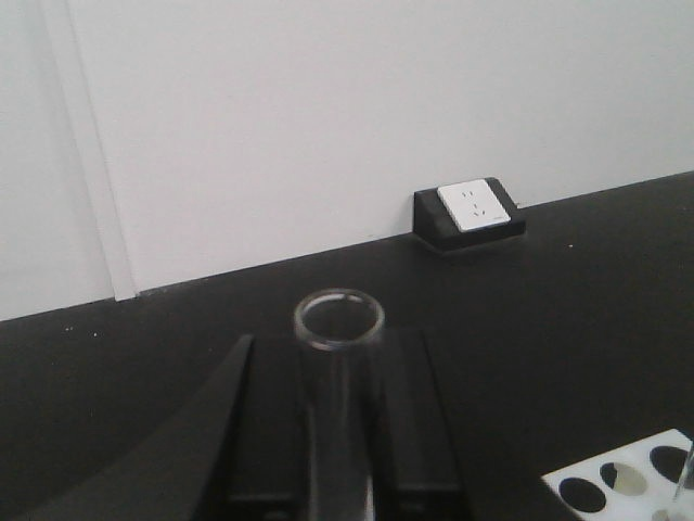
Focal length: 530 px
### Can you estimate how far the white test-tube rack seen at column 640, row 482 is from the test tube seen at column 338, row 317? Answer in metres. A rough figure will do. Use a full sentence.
The actual distance between the test tube seen at column 338, row 317 and the white test-tube rack seen at column 640, row 482 is close to 0.28 metres.

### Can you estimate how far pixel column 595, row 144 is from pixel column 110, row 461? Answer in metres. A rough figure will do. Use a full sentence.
The actual distance between pixel column 110, row 461 and pixel column 595, row 144 is close to 0.87 metres.

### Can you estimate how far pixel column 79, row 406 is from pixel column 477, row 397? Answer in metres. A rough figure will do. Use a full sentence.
The actual distance between pixel column 477, row 397 and pixel column 79, row 406 is close to 0.37 metres.

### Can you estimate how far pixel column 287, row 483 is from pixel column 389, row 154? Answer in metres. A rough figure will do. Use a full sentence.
The actual distance between pixel column 389, row 154 and pixel column 287, row 483 is close to 0.73 metres.

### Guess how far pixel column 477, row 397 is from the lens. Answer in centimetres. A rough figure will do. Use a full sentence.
In this image, the depth of pixel column 477, row 397 is roughly 50 centimetres.

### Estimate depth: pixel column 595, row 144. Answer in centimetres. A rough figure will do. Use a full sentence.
The z-distance from the camera to pixel column 595, row 144 is 93 centimetres.

